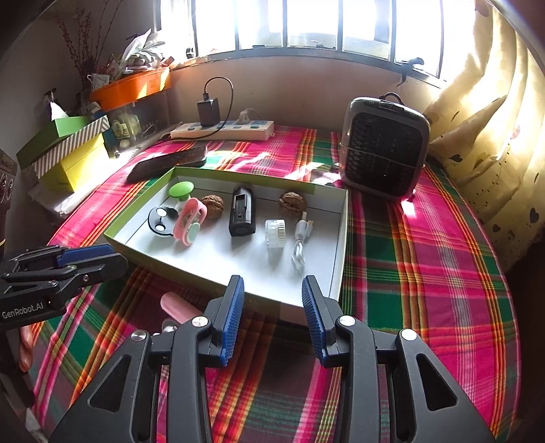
Question: If you set aside whichever of the power strip and the pink clip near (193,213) is farther from the camera, is the power strip what remains?
Answer: no

Question: Tallying items from right to left across the image, does the power strip get tallied before the phone?
Answer: yes

Question: Is it correct to say that the pink clip sits nearer to the camera than the phone?
Answer: yes

Question: Is the phone's pixel column index in the image lower than the power strip's?
Answer: yes

Question: Suppose the gripper picks items starting from the bottom of the frame and working up. Which of the power strip or the pink clip does it pick first?
Answer: the pink clip

